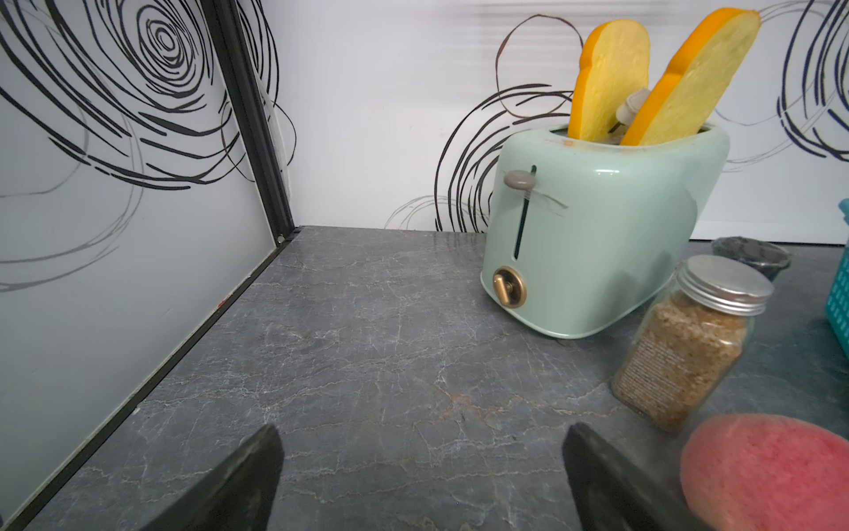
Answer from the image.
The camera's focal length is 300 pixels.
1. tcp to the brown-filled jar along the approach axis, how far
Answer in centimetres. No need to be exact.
9 centimeters
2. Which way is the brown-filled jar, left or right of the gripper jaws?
Right
